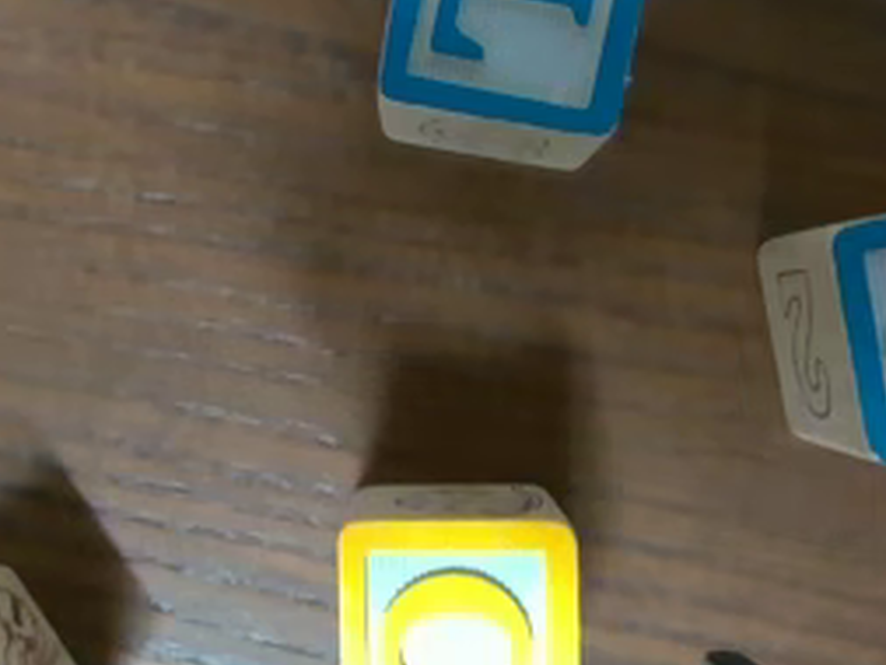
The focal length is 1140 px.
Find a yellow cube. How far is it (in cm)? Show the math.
Location: (464, 614)
Endpoints: (341, 619), (579, 619)
Size in pixels = 579 - 341 = 238 px
True size ≈ 3.0 cm
Distance from the camera = focal length × true size / size in pixels = 1140 × 3.0 / 238 = 14.4 cm
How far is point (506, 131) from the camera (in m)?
0.146
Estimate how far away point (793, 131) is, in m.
0.165
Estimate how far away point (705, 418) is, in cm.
16.7
